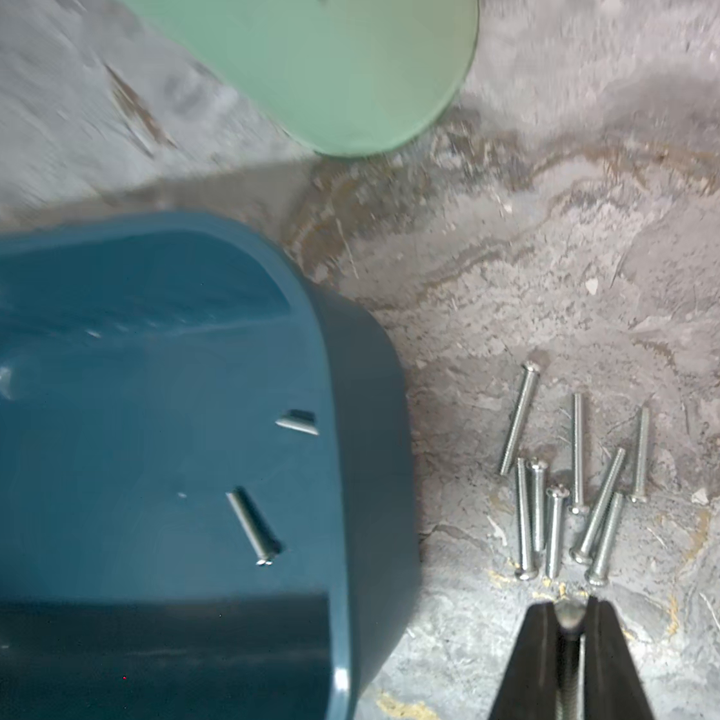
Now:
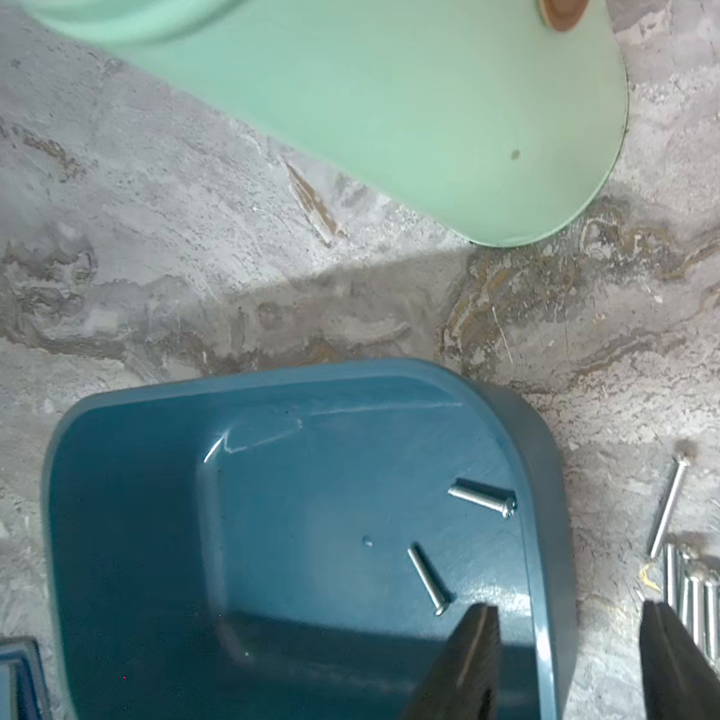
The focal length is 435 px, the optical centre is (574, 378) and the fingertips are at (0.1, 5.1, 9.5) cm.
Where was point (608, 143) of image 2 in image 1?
[457, 47]
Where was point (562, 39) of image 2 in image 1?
out of view
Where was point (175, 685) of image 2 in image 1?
out of view
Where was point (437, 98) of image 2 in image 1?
out of view
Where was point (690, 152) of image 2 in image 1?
[536, 66]
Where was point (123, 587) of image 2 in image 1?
out of view
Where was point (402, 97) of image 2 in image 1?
out of view
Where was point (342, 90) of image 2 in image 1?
out of view
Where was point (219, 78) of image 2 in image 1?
out of view
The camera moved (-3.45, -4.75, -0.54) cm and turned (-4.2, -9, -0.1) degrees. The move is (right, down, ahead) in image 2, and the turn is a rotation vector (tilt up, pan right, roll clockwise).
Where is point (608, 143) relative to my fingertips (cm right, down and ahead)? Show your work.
Same point in image 1: (457, 47)
Lens distortion: small
Corrected for the turn = (457, 47) rotated by (4.2, 9, 0.1) degrees = (524, 5)
Disparity in y = 5 − 143 = -138 px
Pixels from centre = 5 − 378 = -373 px
Depth = (focal length × move down − pixels from centre × move ahead) / disparity = (435 × (-4.75) − (-373) × (-0.54)) / (-138) = (-2066.25 − 201.42) / (-138) = -2267.67 / (-138) = 16.4 cm
Right of the camera ≈ 1.3 cm
Down from the camera ≈ -8.3 cm
From the fingertips = (right, down, depth) − fingertips = (1.3, -8.3, 16.4) − (0.1, 5.1, 9.5) = (1.2, -13.4, 6.9) cm
Would closing now pinch that exact spot? no
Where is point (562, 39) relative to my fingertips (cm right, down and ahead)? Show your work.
Same point in image 1: out of view, so can't triangulate
Depth ≈ 11.5 cm
Right of the camera ≈ -0.3 cm
Down from the camera ≈ -8.4 cm
From the fingertips = (right, down, depth) − fingertips = (-0.3, -8.4, 11.5) − (0.1, 5.1, 9.5) = (-0.4, -13.5, 2.0) cm
Would closing now pinch that exact spot? no
